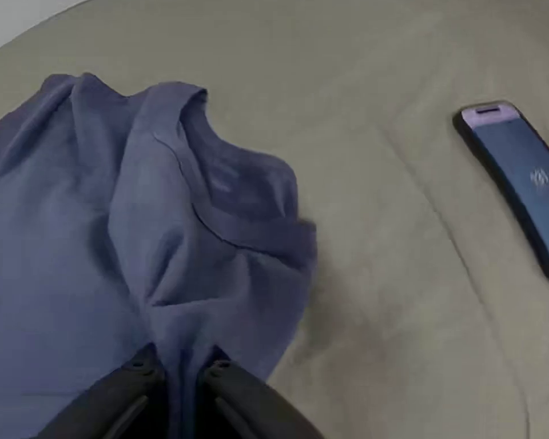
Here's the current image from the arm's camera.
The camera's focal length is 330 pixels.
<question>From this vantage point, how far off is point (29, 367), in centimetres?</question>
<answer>14.1 cm.</answer>
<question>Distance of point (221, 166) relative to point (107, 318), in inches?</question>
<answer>4.4 in.</answer>
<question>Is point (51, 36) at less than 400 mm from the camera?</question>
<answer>No.</answer>
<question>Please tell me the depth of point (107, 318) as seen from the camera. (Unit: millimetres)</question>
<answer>157 mm.</answer>
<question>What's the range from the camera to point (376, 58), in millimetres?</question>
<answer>281 mm.</answer>
